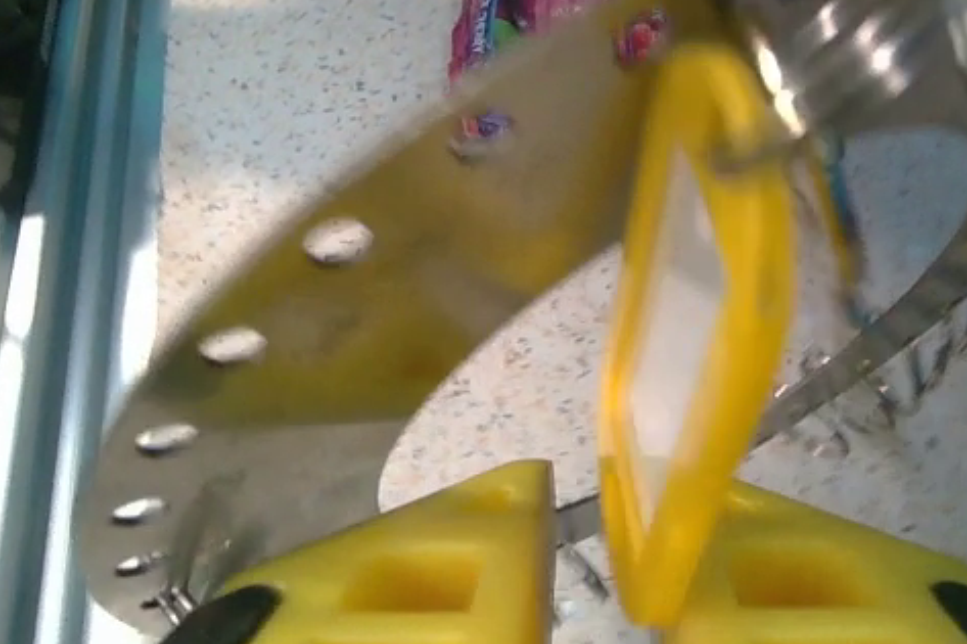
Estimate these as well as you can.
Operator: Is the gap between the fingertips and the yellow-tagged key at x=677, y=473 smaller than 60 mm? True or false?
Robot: True.
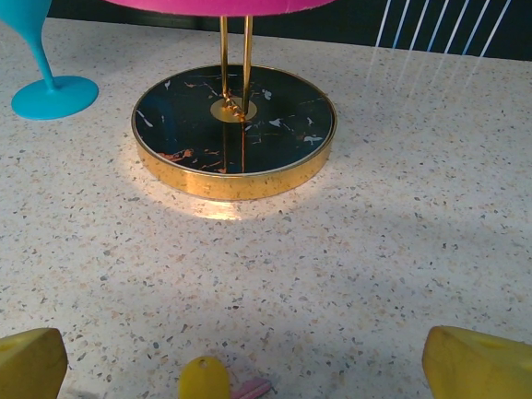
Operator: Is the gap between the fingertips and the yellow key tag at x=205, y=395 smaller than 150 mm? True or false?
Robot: True.
